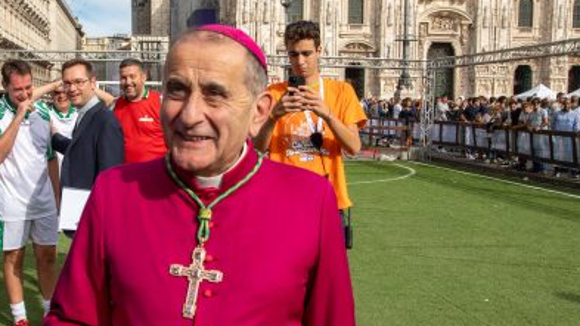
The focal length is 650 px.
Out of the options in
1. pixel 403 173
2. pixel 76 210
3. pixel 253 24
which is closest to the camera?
pixel 76 210

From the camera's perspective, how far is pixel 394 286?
710 centimetres

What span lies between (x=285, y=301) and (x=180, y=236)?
365 mm

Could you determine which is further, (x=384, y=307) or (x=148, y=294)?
(x=384, y=307)

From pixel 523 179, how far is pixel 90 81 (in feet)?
43.8

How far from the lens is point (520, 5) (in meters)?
50.6

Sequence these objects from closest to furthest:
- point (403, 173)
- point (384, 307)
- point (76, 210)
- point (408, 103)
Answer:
point (76, 210), point (384, 307), point (403, 173), point (408, 103)

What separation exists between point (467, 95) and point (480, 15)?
19.4ft

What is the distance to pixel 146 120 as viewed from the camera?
589 cm

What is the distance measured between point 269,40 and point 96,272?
44.6 m

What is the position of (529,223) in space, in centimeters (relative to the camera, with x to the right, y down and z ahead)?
(369, 95, 1086)

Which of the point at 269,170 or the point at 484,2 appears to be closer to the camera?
the point at 269,170

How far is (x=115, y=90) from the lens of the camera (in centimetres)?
2266

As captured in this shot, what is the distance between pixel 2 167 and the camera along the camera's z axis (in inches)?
226

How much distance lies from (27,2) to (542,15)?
39984mm

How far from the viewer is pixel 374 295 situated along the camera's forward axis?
22.1 ft

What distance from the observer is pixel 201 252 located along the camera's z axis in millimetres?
1919

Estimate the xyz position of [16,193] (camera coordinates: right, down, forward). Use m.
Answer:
(-2.51, 0.28, 5.73)

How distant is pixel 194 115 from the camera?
6.32ft

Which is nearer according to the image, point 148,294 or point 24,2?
point 148,294

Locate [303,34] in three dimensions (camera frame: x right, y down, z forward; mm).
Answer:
(74, -943, 4863)

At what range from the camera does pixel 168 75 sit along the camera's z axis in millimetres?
2025

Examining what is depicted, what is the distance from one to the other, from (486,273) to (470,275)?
0.21 meters
